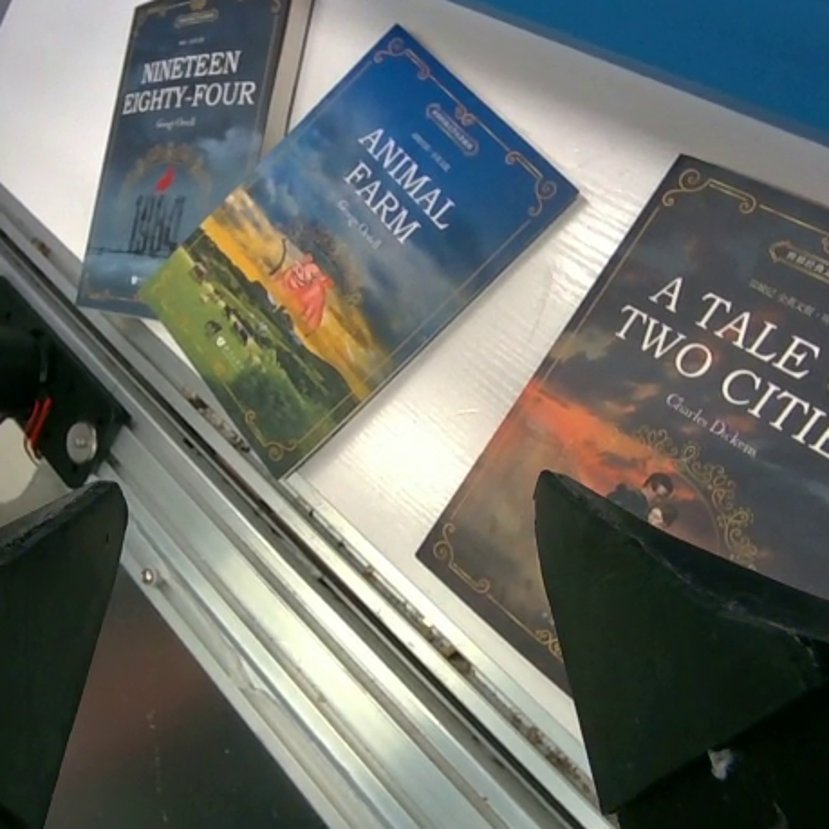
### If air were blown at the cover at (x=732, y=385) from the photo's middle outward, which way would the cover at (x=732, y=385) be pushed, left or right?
right

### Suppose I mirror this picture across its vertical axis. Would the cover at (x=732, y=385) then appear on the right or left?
left

